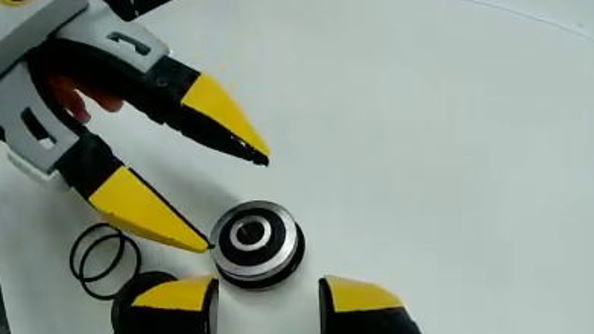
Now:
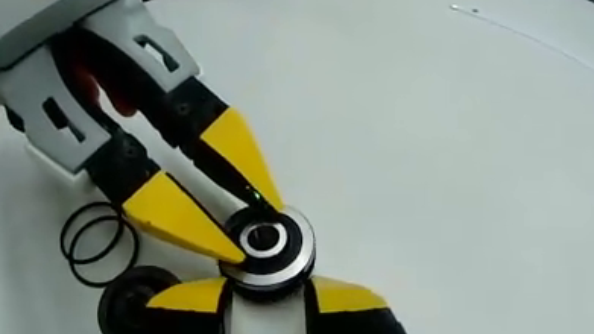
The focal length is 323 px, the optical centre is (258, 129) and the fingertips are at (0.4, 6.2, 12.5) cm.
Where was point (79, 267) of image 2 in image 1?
[90, 284]
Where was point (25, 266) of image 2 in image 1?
[41, 292]
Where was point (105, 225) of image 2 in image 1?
[109, 243]
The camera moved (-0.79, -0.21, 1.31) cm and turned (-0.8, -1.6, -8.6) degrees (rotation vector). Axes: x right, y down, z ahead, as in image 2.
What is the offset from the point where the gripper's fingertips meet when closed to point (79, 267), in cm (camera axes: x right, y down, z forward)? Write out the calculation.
Same point in image 1: (90, 284)
Lens distortion: too large to triangulate
Depth ≈ 14.1 cm
Right of the camera ≈ -9.5 cm
Down from the camera ≈ 7.4 cm
From the fingertips = (right, down, depth) − fingertips = (-9.5, 7.4, 14.1) − (0.4, 6.2, 12.5) = (-9.9, 1.2, 1.6) cm
Would the fingertips close on that exact spot? no
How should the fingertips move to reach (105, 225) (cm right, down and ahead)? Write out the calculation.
Same point in image 1: (109, 243)
Lens distortion: noticeable, but triangulation still works here
Corrected for the turn = (109, 243) rotated by (0.8, 1.6, 8.6) degrees = (106, 214)
Disparity in y = 214 − 225 = -11 px
Pixels from centre = 214 − 129 = 85 px
Depth = (focal length × move down − pixels from centre × move ahead) / disparity = (323 × (-0.21) − 85 × 1.31) / (-11) = (-67.83 − 111.35) / (-11) = -179.18 / (-11) = 16.3 cm
Right of the camera ≈ -8.7 cm
Down from the camera ≈ 5.5 cm
From the fingertips = (right, down, depth) − fingertips = (-8.7, 5.5, 16.3) − (0.4, 6.2, 12.5) = (-9.1, -0.7, 3.8) cm
Would the fingertips close on that exact spot? no
